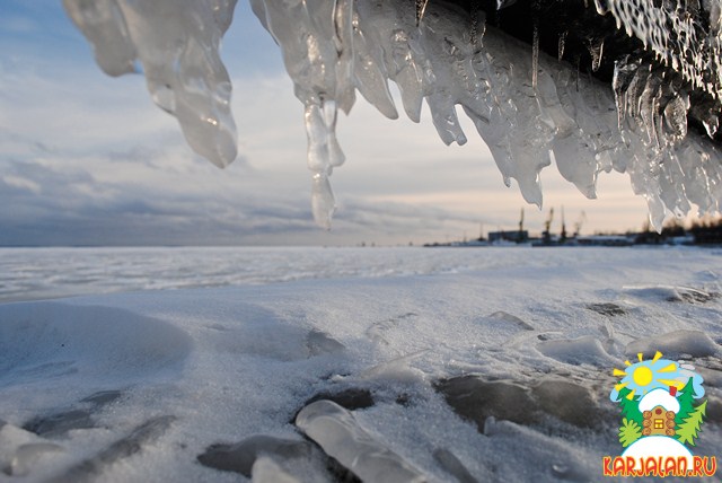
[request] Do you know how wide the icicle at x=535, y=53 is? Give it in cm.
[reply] roughly 0.9 centimeters
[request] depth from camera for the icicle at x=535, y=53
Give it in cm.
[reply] 66.9 centimeters.
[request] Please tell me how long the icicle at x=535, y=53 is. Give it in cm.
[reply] About 9.0 centimeters.
